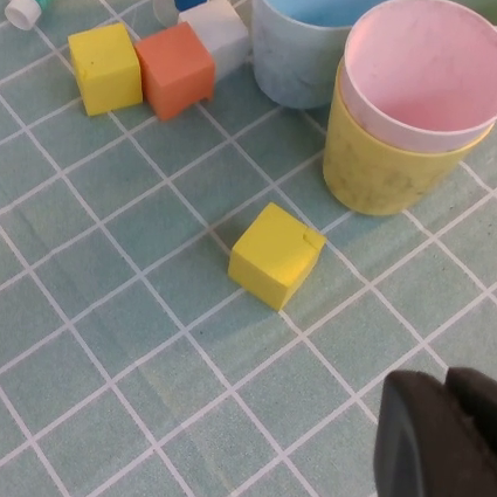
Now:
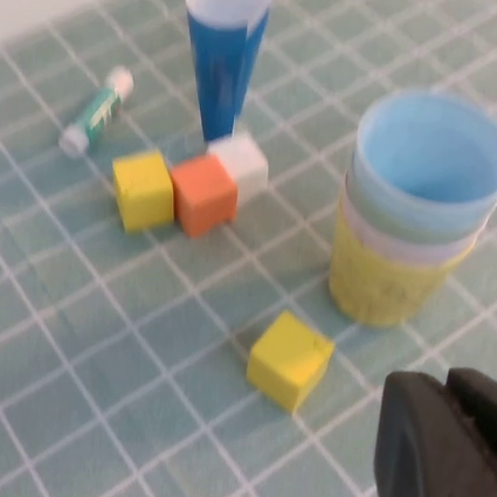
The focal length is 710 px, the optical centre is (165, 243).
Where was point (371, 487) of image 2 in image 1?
[365, 387]
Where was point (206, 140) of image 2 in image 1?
[177, 8]
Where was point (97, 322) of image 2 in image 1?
[60, 219]
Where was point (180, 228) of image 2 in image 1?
[150, 111]
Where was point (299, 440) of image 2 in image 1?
[287, 339]
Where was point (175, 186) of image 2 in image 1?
[143, 63]
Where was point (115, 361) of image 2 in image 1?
[82, 263]
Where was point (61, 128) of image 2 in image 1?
out of view
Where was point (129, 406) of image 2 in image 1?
[99, 310]
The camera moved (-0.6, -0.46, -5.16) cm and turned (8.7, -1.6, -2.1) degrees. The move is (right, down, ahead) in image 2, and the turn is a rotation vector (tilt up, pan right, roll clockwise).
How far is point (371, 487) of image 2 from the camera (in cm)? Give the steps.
Same point in image 1: (365, 387)
Lens distortion: small
With the camera's turn undone = (365, 387) rotated by (-8.7, 1.6, 2.1) degrees = (388, 514)
Shift in y = 514 − 487 = 27 px
Pixels from centre = 514 − 243 = 271 px
Depth = (focal length × move down − pixels from centre × move ahead) / shift = (710 × (-0.46) − 271 × (-5.16)) / 27 = (-326.6 − (-1398.36)) / 27 = 1071.76 / 27 = 39.7 cm
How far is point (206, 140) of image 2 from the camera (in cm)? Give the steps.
Same point in image 1: (177, 8)
Lens distortion: small
With the camera's turn undone = (177, 8) rotated by (-8.7, 1.6, 2.1) degrees = (202, 123)
Shift in y = 123 − 140 = -17 px
Pixels from centre = 123 − 243 = -120 px
Depth = (focal length × move down − pixels from centre × move ahead) / shift = (710 × (-0.46) − (-120) × (-5.16)) / (-17) = (-326.6 − 619.2) / (-17) = -945.8 / (-17) = 55.6 cm
